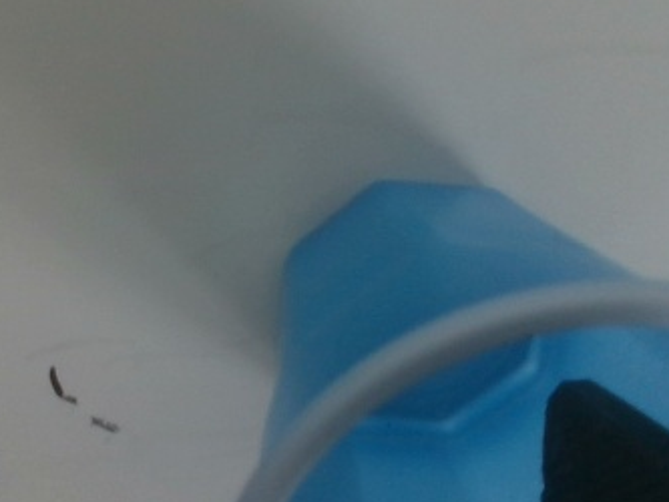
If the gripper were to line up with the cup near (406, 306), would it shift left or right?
right

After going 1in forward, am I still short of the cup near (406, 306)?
yes

